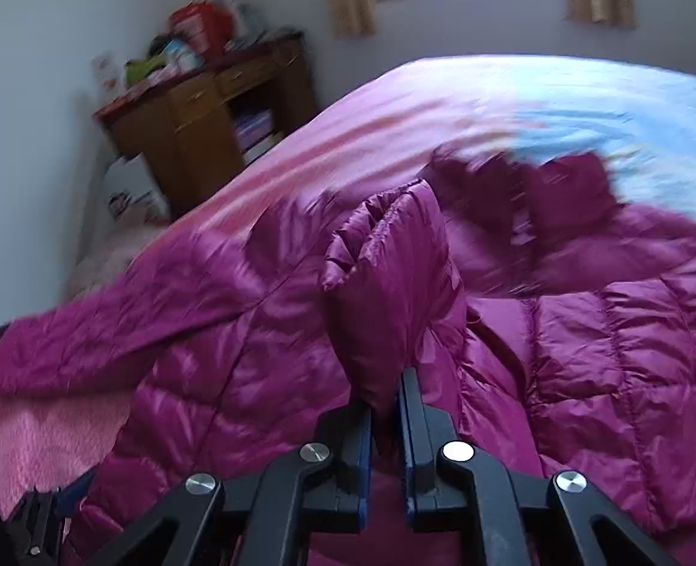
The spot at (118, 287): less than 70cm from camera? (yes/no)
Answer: yes
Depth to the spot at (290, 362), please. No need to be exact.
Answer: ~21cm
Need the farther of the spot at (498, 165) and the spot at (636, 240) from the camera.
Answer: the spot at (498, 165)
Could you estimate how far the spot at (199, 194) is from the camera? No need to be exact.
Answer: ~155cm
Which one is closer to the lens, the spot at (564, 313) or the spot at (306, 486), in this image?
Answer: the spot at (306, 486)
